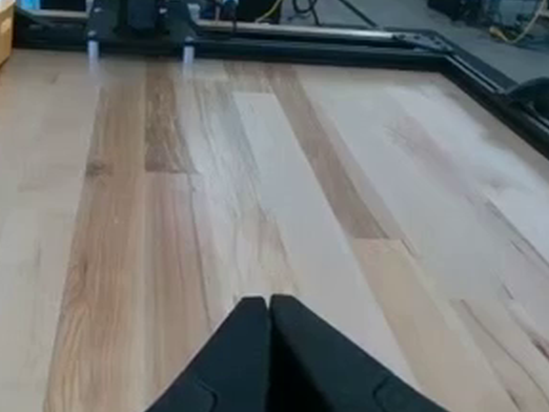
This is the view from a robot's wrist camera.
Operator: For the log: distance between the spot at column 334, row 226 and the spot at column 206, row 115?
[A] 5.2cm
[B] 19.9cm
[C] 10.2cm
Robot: [B] 19.9cm
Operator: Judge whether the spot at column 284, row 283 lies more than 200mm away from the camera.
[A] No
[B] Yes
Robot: [B] Yes
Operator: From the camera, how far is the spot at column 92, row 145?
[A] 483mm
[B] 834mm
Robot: [A] 483mm
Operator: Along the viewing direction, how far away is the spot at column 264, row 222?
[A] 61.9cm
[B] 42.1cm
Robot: [B] 42.1cm
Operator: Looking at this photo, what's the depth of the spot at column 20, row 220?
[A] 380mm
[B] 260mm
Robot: [A] 380mm
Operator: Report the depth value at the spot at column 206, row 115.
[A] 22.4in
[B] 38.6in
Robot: [A] 22.4in
